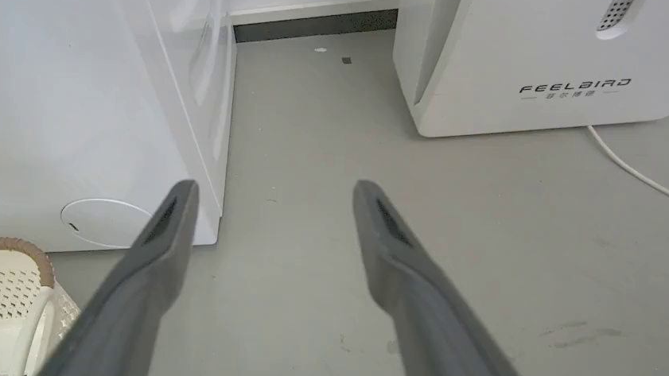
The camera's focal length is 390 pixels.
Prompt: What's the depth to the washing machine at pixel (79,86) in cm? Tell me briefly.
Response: Around 27 centimeters.

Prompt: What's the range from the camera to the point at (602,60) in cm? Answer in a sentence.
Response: I'd say 53 centimeters.

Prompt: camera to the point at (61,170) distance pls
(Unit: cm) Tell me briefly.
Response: Depth: 34 centimeters.

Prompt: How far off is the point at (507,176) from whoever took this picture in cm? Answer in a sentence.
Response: I'd estimate 61 centimeters.

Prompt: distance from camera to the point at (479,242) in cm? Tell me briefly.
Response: 54 centimeters or so.

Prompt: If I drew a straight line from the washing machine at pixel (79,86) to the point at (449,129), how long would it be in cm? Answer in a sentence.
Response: My estimate is 50 centimeters.

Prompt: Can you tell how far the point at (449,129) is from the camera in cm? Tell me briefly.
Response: Close to 62 centimeters.

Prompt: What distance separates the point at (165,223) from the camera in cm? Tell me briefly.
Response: Roughly 9 centimeters from the viewpoint.

